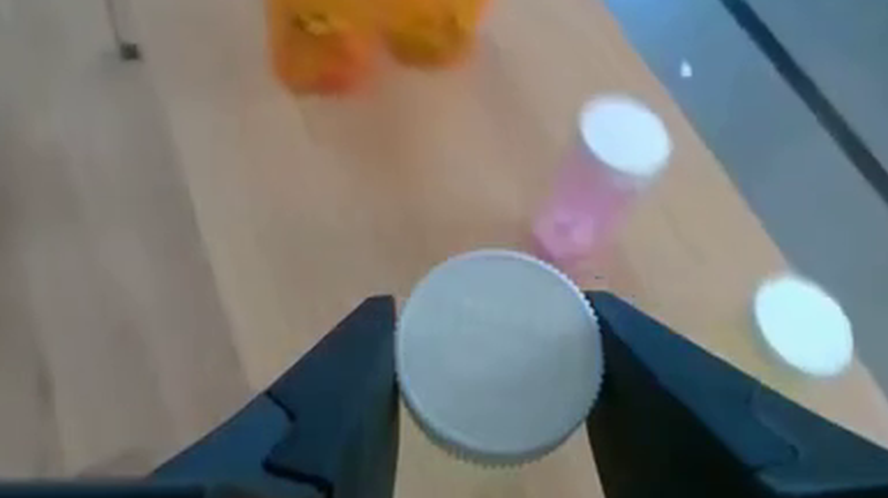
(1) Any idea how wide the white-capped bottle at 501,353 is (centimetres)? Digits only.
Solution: 2.5
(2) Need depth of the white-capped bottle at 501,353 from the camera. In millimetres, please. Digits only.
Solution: 90
